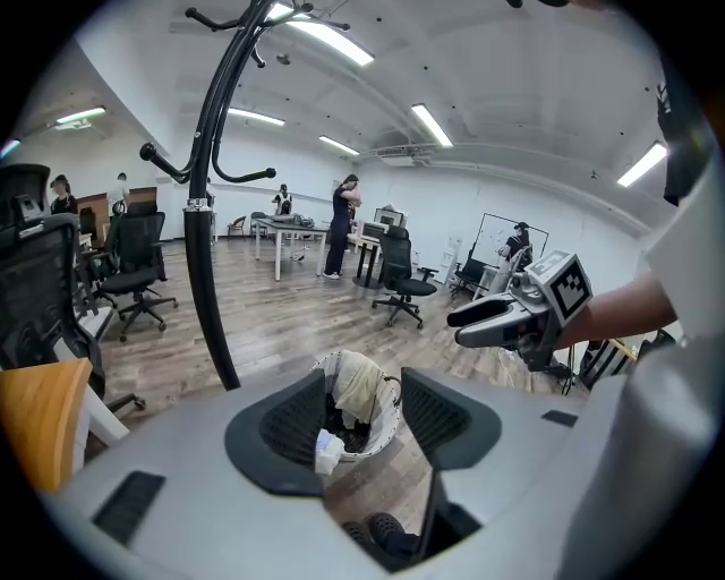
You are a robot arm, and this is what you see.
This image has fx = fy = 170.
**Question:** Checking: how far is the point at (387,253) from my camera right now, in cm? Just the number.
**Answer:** 200.6

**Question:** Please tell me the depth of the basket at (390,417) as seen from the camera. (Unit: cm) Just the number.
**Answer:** 55.8

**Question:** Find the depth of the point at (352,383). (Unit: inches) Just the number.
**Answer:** 28.5

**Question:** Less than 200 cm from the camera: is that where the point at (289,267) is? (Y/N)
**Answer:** N

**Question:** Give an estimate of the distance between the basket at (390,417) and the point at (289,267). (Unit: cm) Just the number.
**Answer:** 277.5

